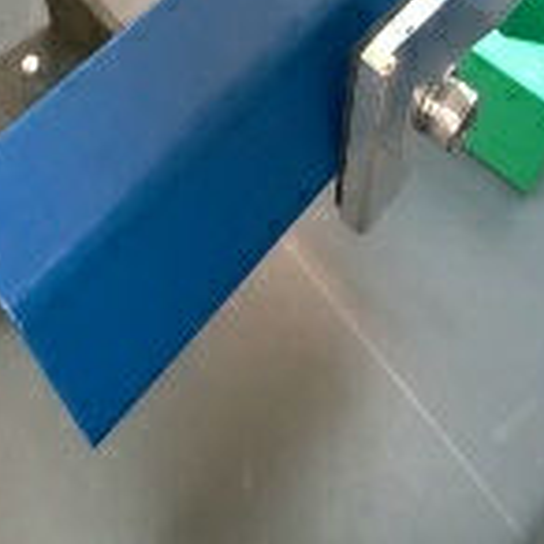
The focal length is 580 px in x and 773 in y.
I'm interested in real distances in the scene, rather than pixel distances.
Question: Find the distance between point column 76, row 217 and point column 42, row 285. Tell me briefly.
Answer: That's roughly 0.4 inches.

Question: Find the distance between point column 24, row 497 and point column 95, row 203. Tell me briefly.
Answer: That's roughly 7.3 inches.

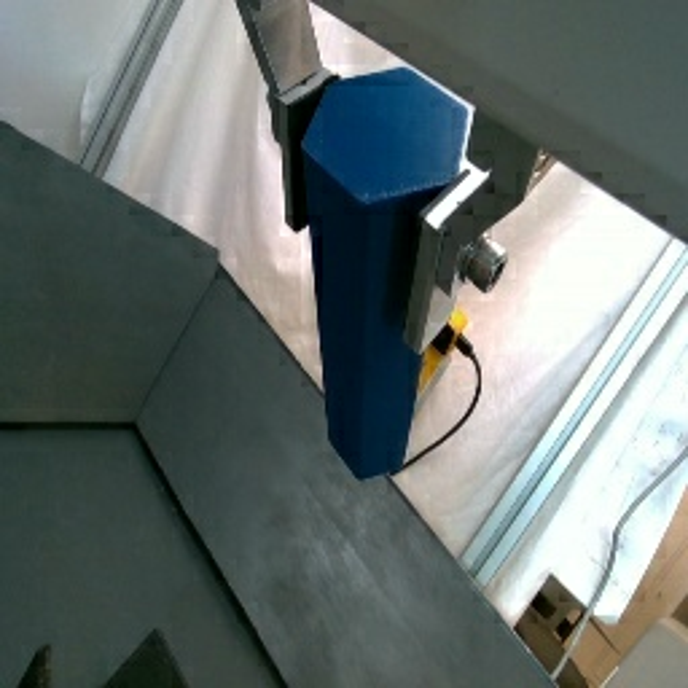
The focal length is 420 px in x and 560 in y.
Question: Find the distance between point column 288, row 415 and point column 331, row 657. Tell me briefly.
Answer: That's roughly 8.4 inches.

Question: Find the distance between point column 49, row 557 and point column 122, row 235. Tell me briefly.
Answer: That's roughly 10.9 inches.

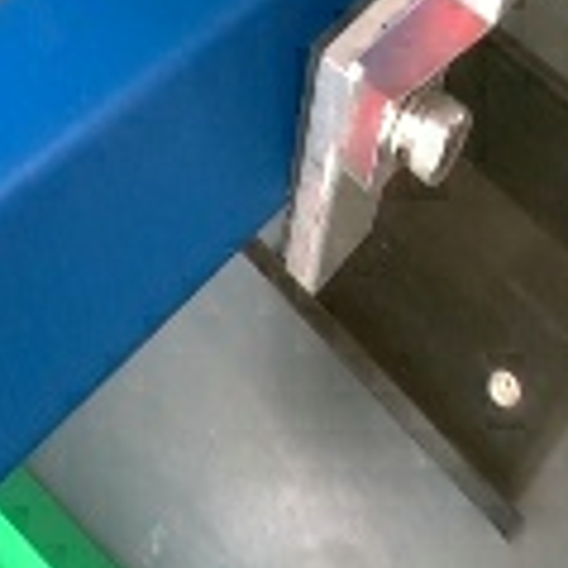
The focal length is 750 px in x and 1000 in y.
Question: Find the distance between point column 212, row 560 and point column 403, row 317. Tell me briefly.
Answer: That's roughly 4.4 inches.

Question: Find the distance between point column 465, row 155 and point column 40, row 455. Tell me briefly.
Answer: That's roughly 8.4 inches.

